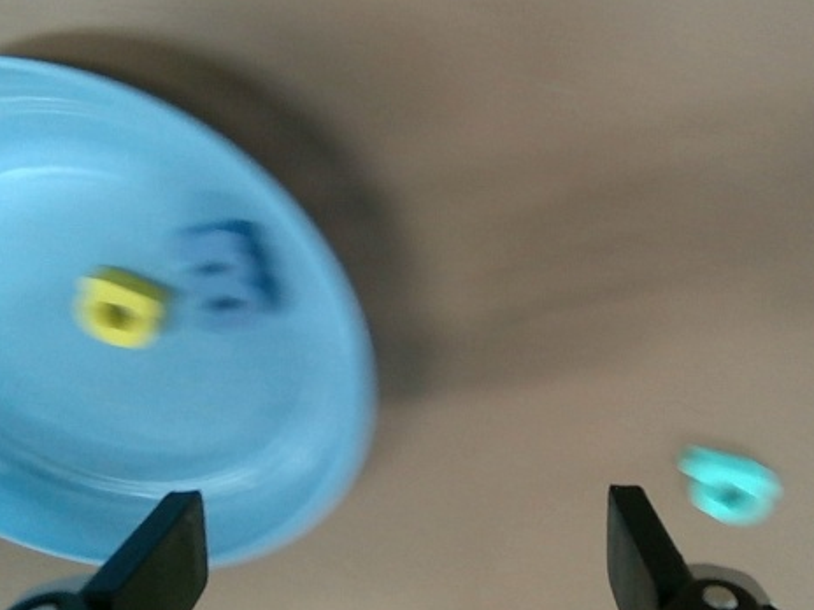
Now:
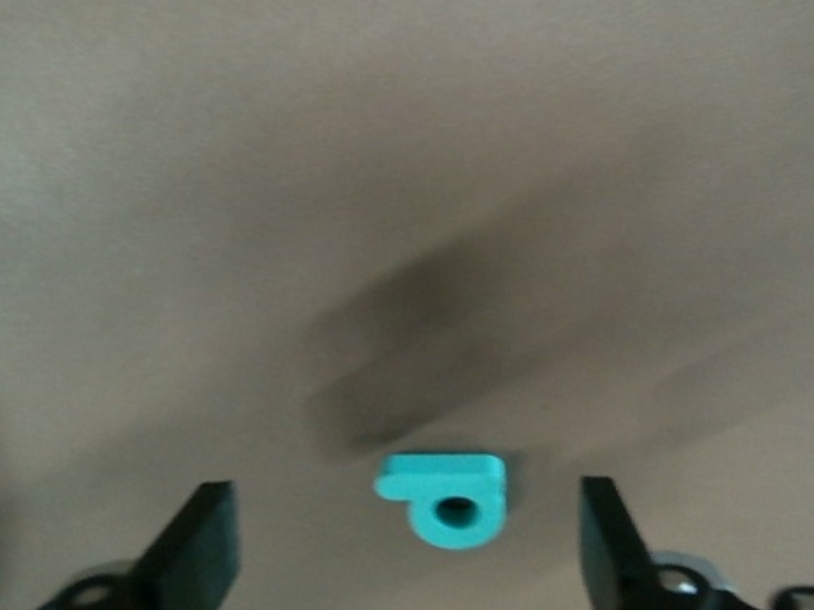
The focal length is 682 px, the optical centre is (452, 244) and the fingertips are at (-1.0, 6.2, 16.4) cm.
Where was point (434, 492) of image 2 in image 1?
[721, 479]
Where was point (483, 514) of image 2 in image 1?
[748, 502]
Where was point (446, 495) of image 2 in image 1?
[728, 483]
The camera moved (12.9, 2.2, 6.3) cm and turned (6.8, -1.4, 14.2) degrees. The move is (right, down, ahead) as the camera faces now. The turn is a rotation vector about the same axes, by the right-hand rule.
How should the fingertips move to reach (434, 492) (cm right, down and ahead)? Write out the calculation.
Same point in image 1: (721, 479)
Lens distortion: small
With the camera's turn undone = (721, 479) rotated by (-6.8, 1.4, -14.2) degrees = (815, 495)
Parallax in x = 815 − 434 = 381 px
Pixels from centre = 815 − 452 = 363 px
Depth = (focal length × move right − pixels from centre × move ahead) / parallax = (682 × 12.9 − 363 × 6.3) / 381 = (8797.8 − 2286.9) / 381 = 6510.9 / 381 = 17.1 cm
Right of the camera = (x − centre x) × depth / focal length = (434 − 452) × 17.1 / 682 = -0.5 cm
Down from the camera = (y − centre y) × depth / focal length = (492 − 244) × 17.1 / 682 = 6.2 cm
Offset = (right, down, depth) − fingertips = (-0.5, 6.2, 17.1) − (-1.0, 6.2, 16.4) = (0.5, 0.0, 0.7) cm
Is that point where the fingertips would close? maybe
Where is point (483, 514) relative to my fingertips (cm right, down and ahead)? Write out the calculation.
Same point in image 1: (748, 502)
Lens distortion: small
With the camera's turn undone = (748, 502) rotated by (-6.8, 1.4, -14.2) degrees = (851, 513)
Parallax in x = 851 − 483 = 368 px
Pixels from centre = 851 − 452 = 399 px
Depth = (focal length × move right − pixels from centre × move ahead) / parallax = (682 × 12.9 − 399 × 6.3) / 368 = (8797.8 − 2513.7) / 368 = 6284.1 / 368 = 17.1 cm
Right of the camera = (x − centre x) × depth / focal length = (483 − 452) × 17.1 / 682 = 0.8 cm
Down from the camera = (y − centre y) × depth / focal length = (514 − 244) × 17.1 / 682 = 6.8 cm
Offset = (right, down, depth) − fingertips = (0.8, 6.8, 17.1) − (-1.0, 6.2, 16.4) = (1.8, 0.6, 0.7) cm
Is that point where the fingertips would close? maybe
